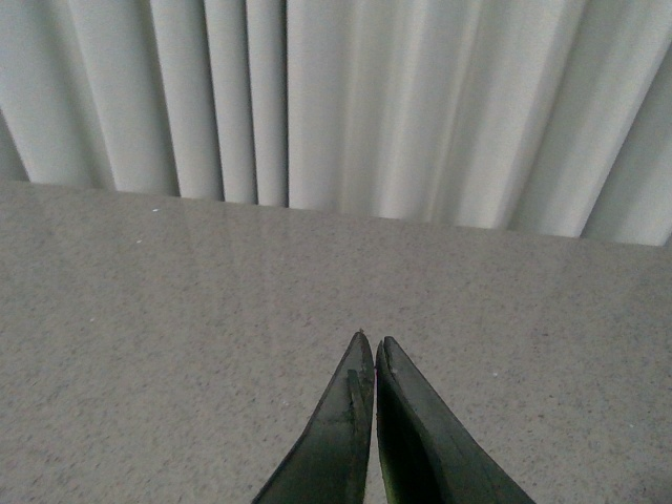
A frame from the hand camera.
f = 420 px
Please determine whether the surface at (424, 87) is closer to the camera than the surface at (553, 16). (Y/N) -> N
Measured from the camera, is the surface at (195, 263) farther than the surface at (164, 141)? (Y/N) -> N
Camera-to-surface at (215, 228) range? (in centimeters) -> 61
